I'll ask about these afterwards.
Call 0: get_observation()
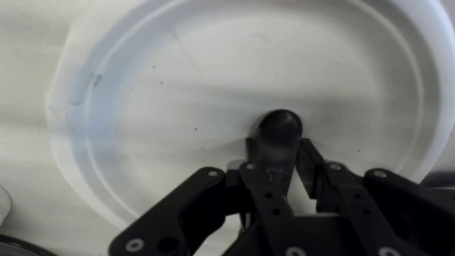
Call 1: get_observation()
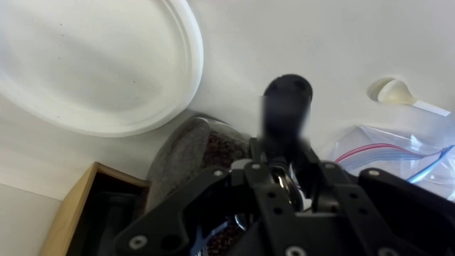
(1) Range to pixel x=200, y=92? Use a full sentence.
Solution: The estimated depth of pixel x=200, y=92 from the camera is 13 in.
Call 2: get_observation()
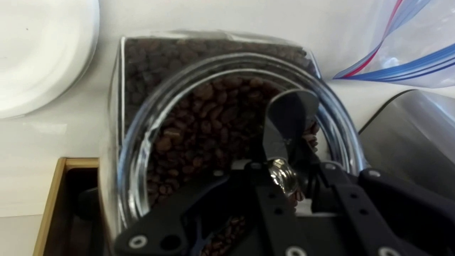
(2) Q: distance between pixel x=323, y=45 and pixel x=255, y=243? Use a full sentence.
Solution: A string stretched from pixel x=323, y=45 to pixel x=255, y=243 would measure 9 in.
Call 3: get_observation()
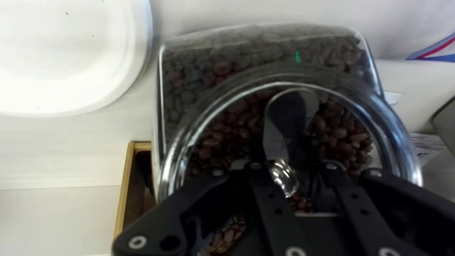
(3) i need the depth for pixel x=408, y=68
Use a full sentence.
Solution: The estimated depth of pixel x=408, y=68 from the camera is 11 in.
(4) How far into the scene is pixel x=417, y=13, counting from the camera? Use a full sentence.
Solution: The camera is separated from pixel x=417, y=13 by 9 in.
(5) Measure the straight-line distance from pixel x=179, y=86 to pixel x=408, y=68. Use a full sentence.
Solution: The straight-line distance between pixel x=179, y=86 and pixel x=408, y=68 is 10 in.
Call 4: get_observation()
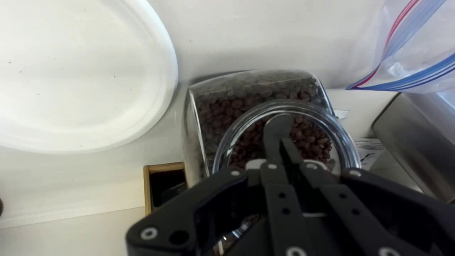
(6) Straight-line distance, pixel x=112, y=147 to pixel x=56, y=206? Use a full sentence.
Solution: Measured in 3D, the distance from pixel x=112, y=147 to pixel x=56, y=206 is 7 in.
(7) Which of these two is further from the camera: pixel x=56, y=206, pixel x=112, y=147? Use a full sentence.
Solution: Between pixel x=56, y=206 and pixel x=112, y=147, the one lying at greater depth is pixel x=56, y=206.
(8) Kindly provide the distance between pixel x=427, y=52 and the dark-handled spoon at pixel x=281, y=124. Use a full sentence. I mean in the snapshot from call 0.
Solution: distance from pixel x=427, y=52 to the dark-handled spoon at pixel x=281, y=124 is roughly 3 in
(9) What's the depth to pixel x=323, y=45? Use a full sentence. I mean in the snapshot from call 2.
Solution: Seen from the camera, pixel x=323, y=45 lies at a depth of 11 in.
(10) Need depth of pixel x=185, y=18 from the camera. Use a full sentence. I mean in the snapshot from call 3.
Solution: The camera depth at pixel x=185, y=18 is 8 in.
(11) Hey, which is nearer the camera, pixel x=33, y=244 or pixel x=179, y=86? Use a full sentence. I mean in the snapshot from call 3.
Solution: In the depth comparison of pixel x=33, y=244 and pixel x=179, y=86, the closer one is pixel x=179, y=86.
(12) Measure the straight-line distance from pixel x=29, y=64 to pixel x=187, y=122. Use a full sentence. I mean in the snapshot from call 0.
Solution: Measured in 3D, the distance from pixel x=29, y=64 to pixel x=187, y=122 is 3 in.
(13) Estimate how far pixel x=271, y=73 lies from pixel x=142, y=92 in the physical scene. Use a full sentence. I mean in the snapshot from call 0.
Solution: distance from pixel x=142, y=92 to pixel x=271, y=73 is roughly 3 in
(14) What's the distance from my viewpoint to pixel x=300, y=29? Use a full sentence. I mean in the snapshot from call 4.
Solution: The range from the camera to pixel x=300, y=29 is 11 in.
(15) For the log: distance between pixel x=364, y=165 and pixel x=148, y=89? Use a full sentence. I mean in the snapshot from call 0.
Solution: Pixel x=364, y=165 and pixel x=148, y=89 are 6 in apart.
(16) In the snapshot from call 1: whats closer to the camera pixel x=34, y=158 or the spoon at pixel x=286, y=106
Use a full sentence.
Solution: In the depth comparison of pixel x=34, y=158 and the spoon at pixel x=286, y=106, the closer one is the spoon at pixel x=286, y=106.
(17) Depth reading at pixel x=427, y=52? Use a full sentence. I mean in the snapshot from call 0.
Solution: The picture puts pixel x=427, y=52 at a depth of 5 in.
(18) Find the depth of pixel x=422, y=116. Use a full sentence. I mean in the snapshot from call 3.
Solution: Seen from the camera, pixel x=422, y=116 lies at a depth of 14 in.
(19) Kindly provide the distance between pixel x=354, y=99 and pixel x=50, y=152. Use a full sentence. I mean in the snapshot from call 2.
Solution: The actual distance between pixel x=354, y=99 and pixel x=50, y=152 is close to 14 in.
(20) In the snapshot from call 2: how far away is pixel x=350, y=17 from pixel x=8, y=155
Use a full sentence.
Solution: As the crow flies, pixel x=8, y=155 to pixel x=350, y=17 is 15 in.
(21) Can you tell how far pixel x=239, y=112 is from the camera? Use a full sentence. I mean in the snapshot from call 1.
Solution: The picture puts pixel x=239, y=112 at a depth of 14 in.
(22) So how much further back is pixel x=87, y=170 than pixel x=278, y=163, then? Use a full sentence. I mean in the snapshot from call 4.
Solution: The camera's distance to pixel x=87, y=170 is greater than its distance to pixel x=278, y=163 by 9 in.
